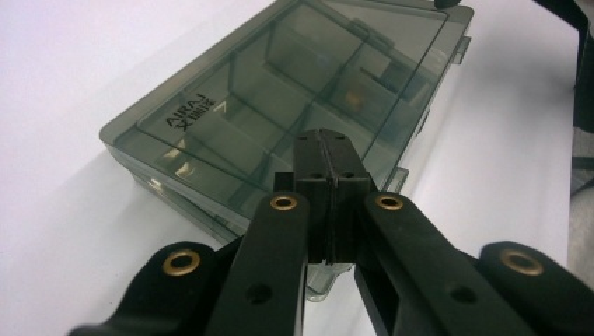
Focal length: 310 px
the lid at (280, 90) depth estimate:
21.6cm
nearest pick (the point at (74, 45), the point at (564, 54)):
The point at (74, 45)
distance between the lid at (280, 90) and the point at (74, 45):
15.4cm
